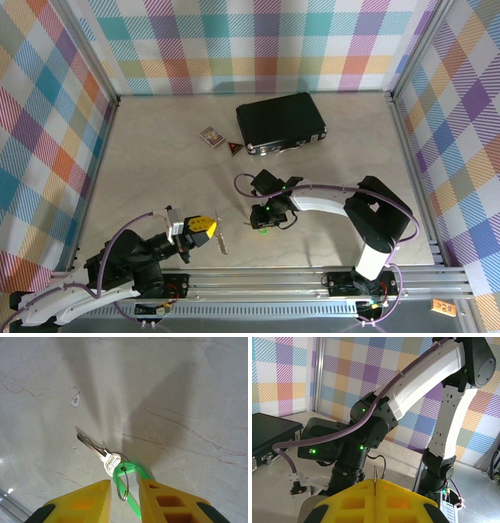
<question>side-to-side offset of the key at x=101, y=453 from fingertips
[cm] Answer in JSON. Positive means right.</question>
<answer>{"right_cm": -1.5}</answer>
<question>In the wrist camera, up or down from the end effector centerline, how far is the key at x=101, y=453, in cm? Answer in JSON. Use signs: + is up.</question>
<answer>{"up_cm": 1.4}</answer>
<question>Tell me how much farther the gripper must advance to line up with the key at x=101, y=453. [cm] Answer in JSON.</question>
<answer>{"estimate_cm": 1.7}</answer>
